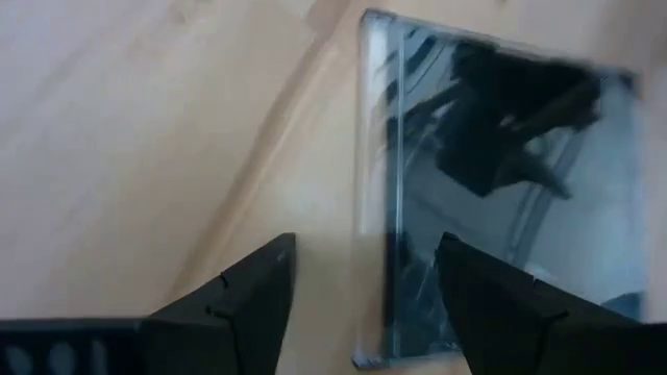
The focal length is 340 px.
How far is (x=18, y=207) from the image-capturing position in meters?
0.102

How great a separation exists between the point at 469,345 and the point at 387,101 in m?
0.099

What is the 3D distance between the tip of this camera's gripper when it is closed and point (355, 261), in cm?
3.0

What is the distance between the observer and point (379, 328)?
0.136 metres

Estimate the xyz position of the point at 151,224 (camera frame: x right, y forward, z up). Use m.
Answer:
(-0.063, 0.115, -0.011)

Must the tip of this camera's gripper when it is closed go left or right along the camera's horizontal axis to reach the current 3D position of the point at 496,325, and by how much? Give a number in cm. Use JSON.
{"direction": "right", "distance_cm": 2.5}

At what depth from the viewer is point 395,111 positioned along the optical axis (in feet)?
0.479

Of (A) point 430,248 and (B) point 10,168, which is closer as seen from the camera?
(B) point 10,168

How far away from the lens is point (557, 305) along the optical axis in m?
0.063

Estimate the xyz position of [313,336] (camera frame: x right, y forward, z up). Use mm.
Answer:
(-9, 129, -56)

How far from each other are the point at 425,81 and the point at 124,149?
0.123m

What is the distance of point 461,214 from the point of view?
0.489 ft

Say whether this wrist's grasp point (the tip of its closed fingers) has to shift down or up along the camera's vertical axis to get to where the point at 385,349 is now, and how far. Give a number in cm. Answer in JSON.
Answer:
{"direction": "down", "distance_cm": 4.5}

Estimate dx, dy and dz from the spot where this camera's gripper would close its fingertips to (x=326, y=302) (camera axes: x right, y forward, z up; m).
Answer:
(-0.014, 0.023, -0.025)

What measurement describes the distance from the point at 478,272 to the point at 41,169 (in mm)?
132

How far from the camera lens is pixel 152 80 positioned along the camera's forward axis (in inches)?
4.74

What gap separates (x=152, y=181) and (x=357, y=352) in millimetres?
100

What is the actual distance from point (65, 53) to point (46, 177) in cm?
4.2

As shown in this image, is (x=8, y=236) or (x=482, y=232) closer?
(x=8, y=236)

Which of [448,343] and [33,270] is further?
[448,343]

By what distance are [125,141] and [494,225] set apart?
0.503ft

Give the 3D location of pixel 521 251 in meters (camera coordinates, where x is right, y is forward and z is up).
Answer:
(0.087, 0.157, -0.028)

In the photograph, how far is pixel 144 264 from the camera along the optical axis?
0.371 feet

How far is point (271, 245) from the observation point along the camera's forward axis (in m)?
0.095

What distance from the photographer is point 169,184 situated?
11.9cm
